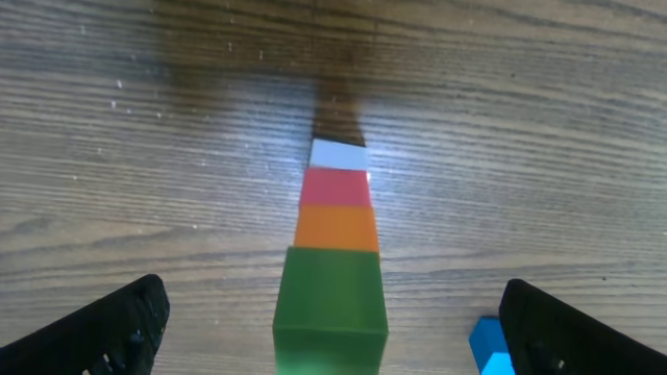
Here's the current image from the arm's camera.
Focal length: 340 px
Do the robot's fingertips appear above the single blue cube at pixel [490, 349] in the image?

yes

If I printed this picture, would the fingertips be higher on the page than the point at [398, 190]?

no

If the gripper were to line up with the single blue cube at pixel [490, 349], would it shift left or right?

right

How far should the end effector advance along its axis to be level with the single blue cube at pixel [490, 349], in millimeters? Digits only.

67

